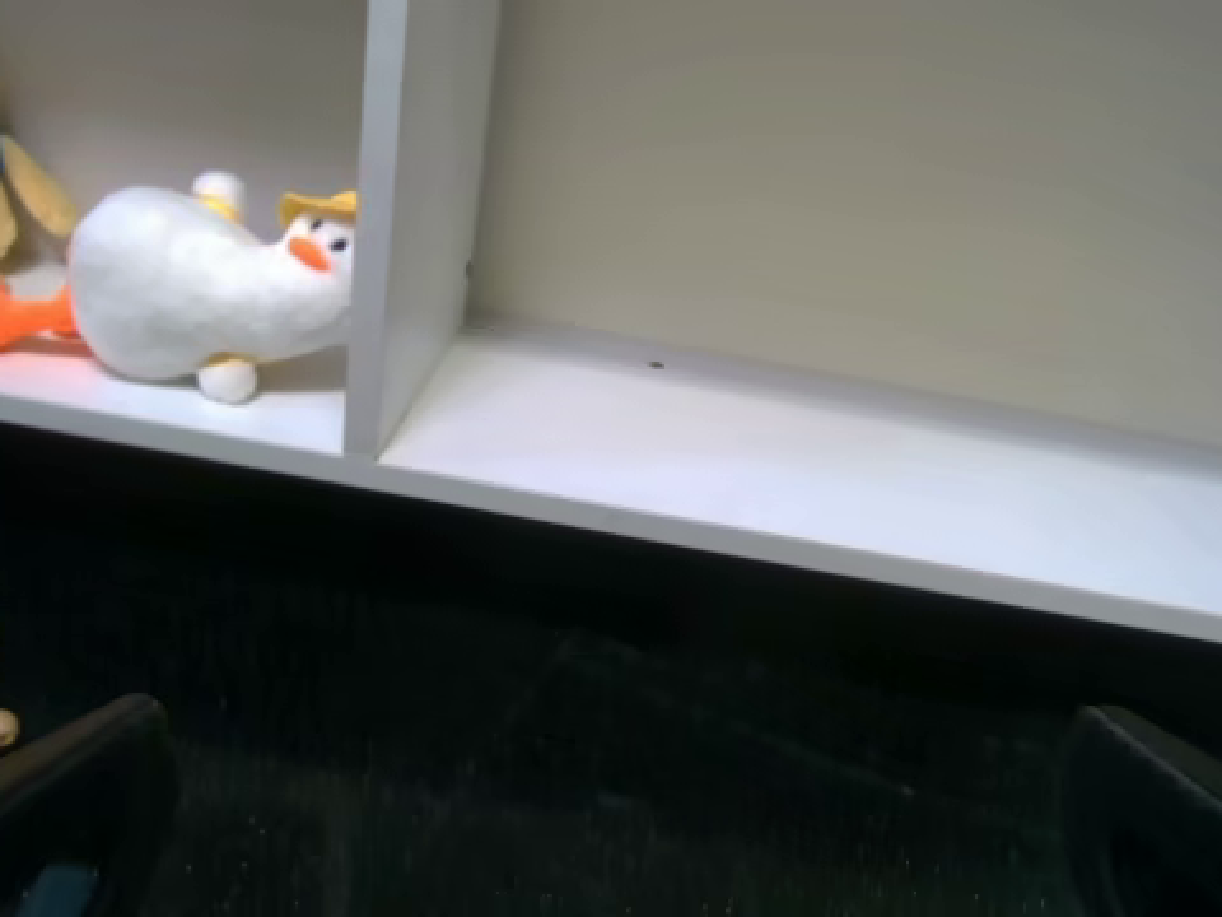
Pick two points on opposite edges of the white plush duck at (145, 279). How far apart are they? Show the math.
Physical size: about 7.4 cm
Endpoints: (132, 375), (158, 189)
Size in pixels = sqrt((158 - 132)^2 + (375 - 189)^2) = 188 px
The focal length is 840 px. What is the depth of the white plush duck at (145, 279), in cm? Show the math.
Depth = focal length * physical size / size in pixels = 840 * 7.4 / 188 = 33.1 cm
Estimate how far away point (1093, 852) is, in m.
0.088
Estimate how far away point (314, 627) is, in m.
0.357
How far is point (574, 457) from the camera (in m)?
0.346
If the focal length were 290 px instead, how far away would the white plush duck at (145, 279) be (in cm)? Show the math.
Depth = focal length * physical size / size in pixels = 290 * 7.4 / 188 = 11.4 cm
